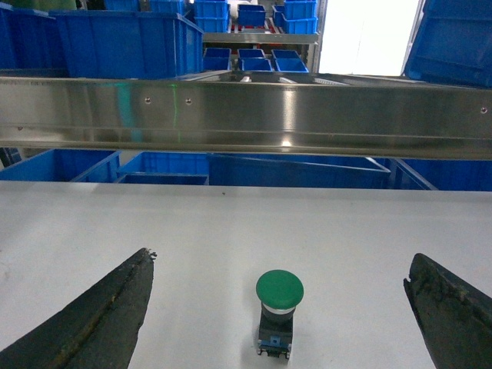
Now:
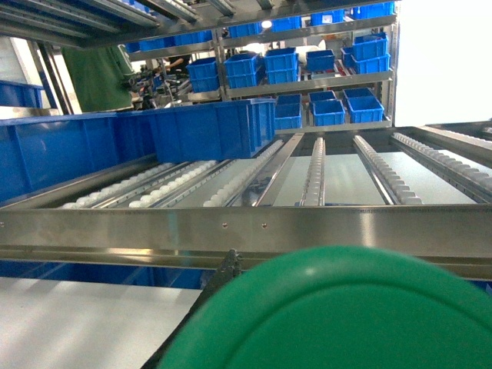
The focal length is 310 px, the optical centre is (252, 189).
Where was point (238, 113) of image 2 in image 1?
[164, 27]
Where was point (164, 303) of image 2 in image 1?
[80, 193]
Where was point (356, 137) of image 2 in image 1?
[281, 78]
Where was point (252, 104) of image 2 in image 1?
[179, 19]
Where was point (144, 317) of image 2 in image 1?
[55, 205]
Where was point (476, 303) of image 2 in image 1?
on the gripper
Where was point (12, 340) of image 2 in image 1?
out of view
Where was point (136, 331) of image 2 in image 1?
[46, 215]
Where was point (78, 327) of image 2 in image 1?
out of view
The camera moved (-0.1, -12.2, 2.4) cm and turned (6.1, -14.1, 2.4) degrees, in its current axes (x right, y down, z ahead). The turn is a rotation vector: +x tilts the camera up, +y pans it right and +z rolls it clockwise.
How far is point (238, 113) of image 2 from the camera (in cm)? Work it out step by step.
Match in image 1: (164, 27)
Lens distortion: small
Without the rotation = (164, 27) rotated by (-6.1, 14.1, -2.4) degrees = (239, 74)
Disparity in y = 74 − 113 = -39 px
Pixels from centre = 74 − 189 = -115 px
Depth = (focal length × move down − pixels from centre × move ahead) ÷ disparity = (310 × (-12.2) − (-115) × 2.4) ÷ (-39) = (-3782 − (-276)) ÷ (-39) = -3506 ÷ (-39) = 89.9 cm
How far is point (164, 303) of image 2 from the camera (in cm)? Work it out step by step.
Match in image 1: (80, 193)
Lens distortion: small
Without the rotation = (80, 193) rotated by (-6.1, 14.1, -2.4) degrees = (169, 229)
Disparity in y = 229 − 303 = -74 px
Pixels from centre = 229 − 189 = 40 px
Depth = (focal length × move down − pixels from centre × move ahead) ÷ disparity = (310 × (-12.2) − 40 × 2.4) ÷ (-74) = (-3782 − 96) ÷ (-74) = -3878 ÷ (-74) = 52.4 cm
